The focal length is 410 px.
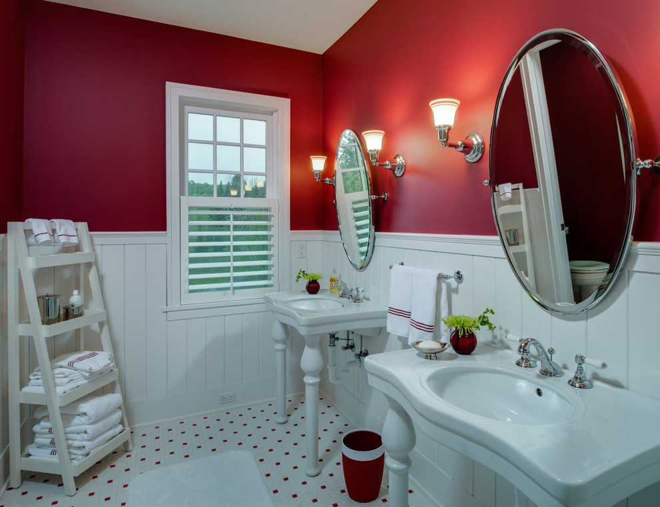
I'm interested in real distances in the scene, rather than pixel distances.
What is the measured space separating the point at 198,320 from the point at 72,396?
884 millimetres

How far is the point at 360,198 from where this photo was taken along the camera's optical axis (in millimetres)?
2482

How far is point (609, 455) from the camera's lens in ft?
2.71

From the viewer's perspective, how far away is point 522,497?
1.20m

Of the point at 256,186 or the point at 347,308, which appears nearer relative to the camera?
the point at 347,308

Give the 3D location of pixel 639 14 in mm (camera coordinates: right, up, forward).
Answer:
(842, 650, 1115)

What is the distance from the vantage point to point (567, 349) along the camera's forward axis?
1.31m

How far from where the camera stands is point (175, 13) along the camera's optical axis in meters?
2.54

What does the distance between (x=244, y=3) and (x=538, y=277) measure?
223 centimetres

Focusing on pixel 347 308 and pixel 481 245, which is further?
pixel 347 308

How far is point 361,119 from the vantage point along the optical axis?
2.58m

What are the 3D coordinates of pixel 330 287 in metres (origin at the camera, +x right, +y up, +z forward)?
(0.00, -0.23, 2.77)

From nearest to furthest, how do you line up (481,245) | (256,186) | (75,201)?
1. (481,245)
2. (75,201)
3. (256,186)

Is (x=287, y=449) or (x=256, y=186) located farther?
(x=256, y=186)

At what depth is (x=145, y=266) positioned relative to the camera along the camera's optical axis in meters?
2.64

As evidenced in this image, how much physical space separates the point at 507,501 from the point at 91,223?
2.57 metres

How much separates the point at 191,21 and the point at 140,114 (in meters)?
0.68

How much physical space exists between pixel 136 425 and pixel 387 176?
87.3 inches

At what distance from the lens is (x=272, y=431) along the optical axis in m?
2.55

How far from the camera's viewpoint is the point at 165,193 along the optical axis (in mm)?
2682

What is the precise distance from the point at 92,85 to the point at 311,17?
1409 millimetres

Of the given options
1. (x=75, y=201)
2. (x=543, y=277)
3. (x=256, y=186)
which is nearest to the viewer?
(x=543, y=277)

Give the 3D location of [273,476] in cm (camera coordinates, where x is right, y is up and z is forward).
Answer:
(-29, -115, 211)
